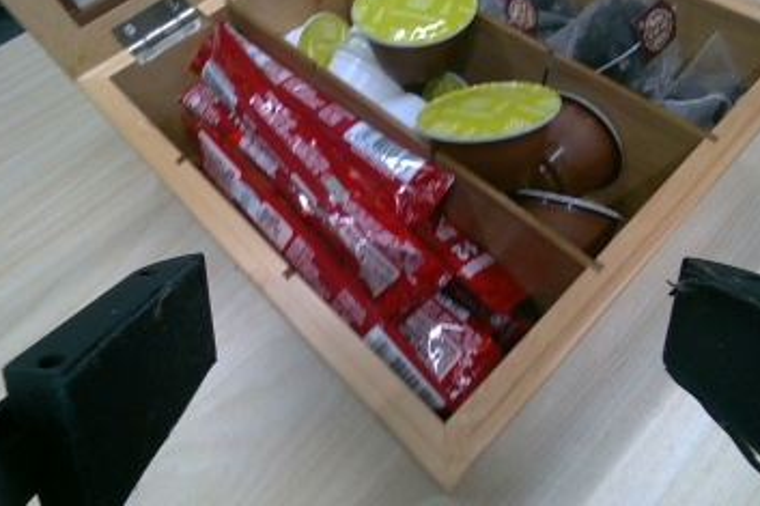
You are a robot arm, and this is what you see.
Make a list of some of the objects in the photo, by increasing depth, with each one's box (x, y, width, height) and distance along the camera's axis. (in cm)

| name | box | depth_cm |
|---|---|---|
| red stick packet | [196, 125, 183, 207] | 16.7 |
| red stick packet | [396, 293, 108, 118] | 16.9 |
| red stick packet | [192, 24, 262, 202] | 16.9 |
| red stick packet | [418, 215, 109, 99] | 18.3 |
| red stick packet | [441, 280, 102, 73] | 18.4 |
| tea bag | [659, 32, 86, 97] | 20.8 |
| white plastic cup | [381, 93, 45, 36] | 21.2 |
| white plastic cup | [327, 45, 78, 58] | 22.7 |
| white plastic cup | [342, 26, 37, 41] | 23.9 |

